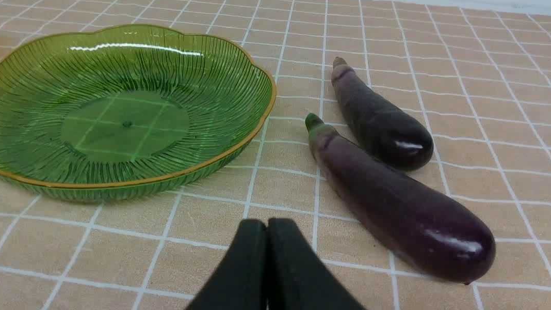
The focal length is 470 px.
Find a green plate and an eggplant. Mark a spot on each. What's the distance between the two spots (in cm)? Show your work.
Green plate: at (117, 110), depth ~ 42.7 cm
Eggplant: at (420, 222), depth ~ 28.0 cm
Gap in the image plane ~ 23.5 cm
Depth gap = 42.7 - 28.0 = 14.7 cm
Total distance = sqrt(gap in the image plane**2 + depth gap**2) = sqrt(23.5**2 + 14.7**2) = 27.7 cm
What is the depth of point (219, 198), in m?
0.34
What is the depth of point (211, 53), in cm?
46.0
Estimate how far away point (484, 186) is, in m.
0.37
